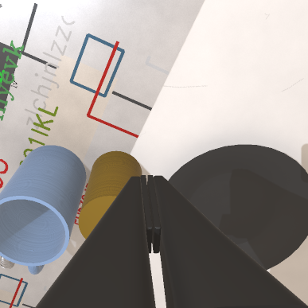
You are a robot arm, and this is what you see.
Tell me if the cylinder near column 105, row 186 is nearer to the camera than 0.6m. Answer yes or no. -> yes
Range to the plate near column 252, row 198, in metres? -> 0.355m
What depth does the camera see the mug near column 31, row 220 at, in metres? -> 0.308m
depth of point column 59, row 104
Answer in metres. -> 0.307m
